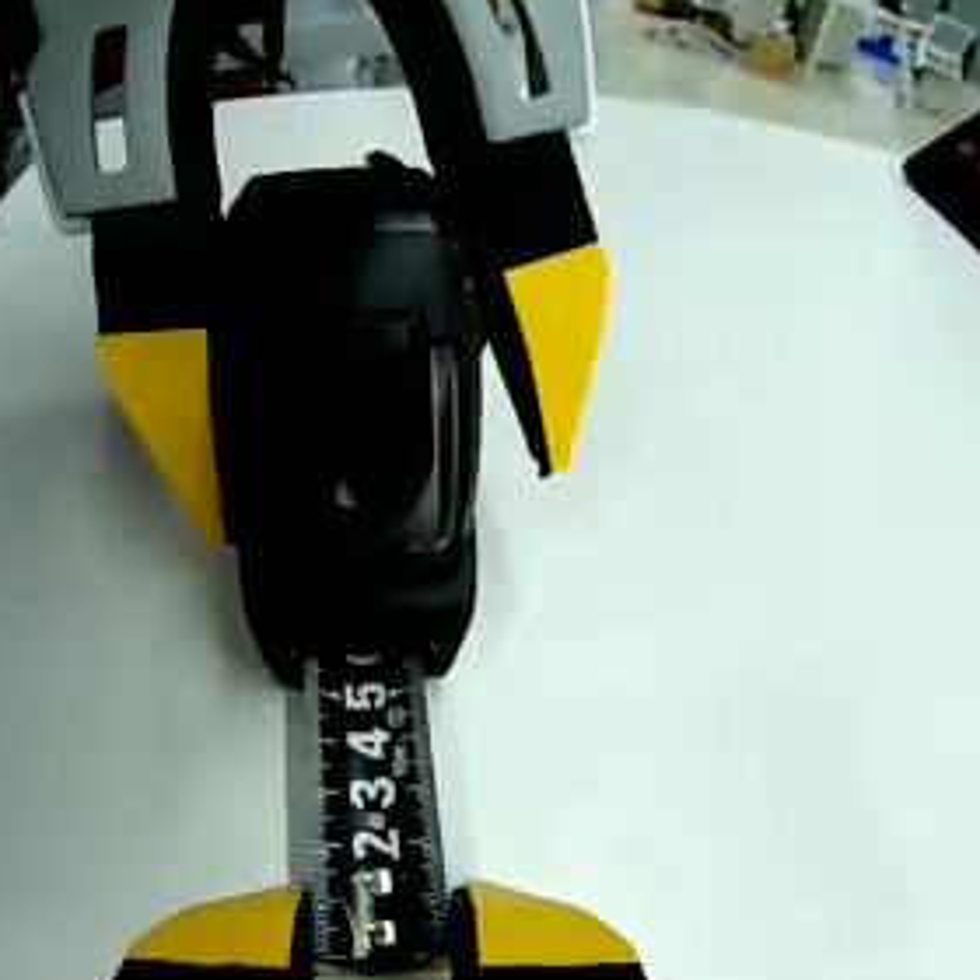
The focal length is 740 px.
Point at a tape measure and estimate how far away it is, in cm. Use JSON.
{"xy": [369, 848], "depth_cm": 12.0}
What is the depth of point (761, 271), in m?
0.279
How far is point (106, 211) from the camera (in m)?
0.119
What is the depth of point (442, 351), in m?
0.116
